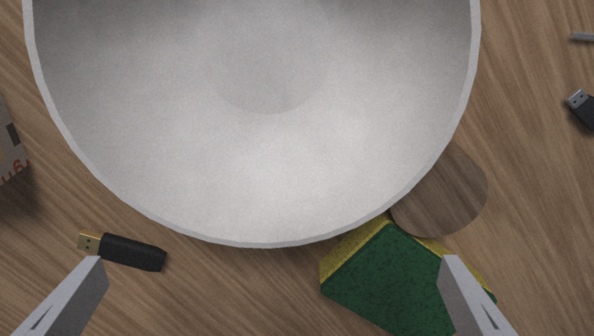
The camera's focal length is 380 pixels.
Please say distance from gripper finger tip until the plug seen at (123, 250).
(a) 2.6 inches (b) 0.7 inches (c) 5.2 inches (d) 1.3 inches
c
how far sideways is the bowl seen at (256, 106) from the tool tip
left 0.5 inches
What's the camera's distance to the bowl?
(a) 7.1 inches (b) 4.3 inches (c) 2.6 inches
a
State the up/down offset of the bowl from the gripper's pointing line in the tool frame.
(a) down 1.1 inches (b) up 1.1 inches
b
